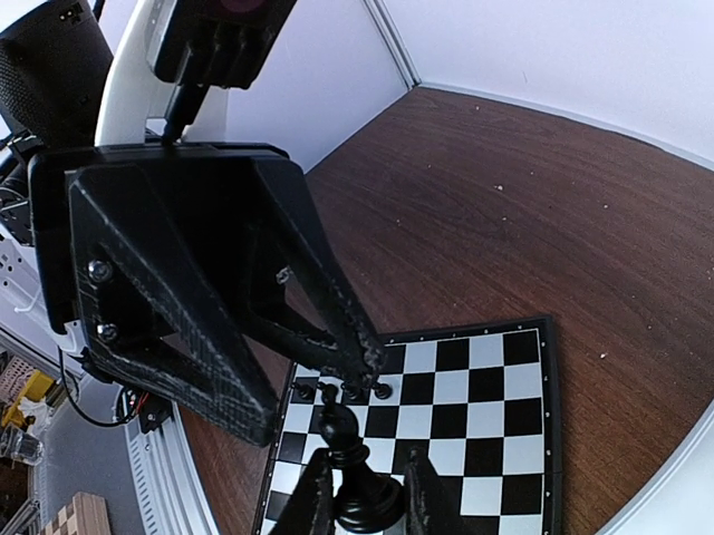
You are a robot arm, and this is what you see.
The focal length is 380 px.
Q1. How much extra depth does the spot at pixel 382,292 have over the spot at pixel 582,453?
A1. 20.0 centimeters.

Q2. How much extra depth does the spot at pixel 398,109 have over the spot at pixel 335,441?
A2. 61.9 centimeters.

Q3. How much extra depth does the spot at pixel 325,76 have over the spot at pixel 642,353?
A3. 41.9 centimeters.

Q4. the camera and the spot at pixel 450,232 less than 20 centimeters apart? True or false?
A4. False.

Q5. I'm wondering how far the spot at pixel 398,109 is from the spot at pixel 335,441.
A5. 71.4 centimeters.

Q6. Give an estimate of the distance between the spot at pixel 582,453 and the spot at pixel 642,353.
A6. 10.1 centimeters.

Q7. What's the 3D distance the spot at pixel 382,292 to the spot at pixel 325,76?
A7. 47.8 centimeters.

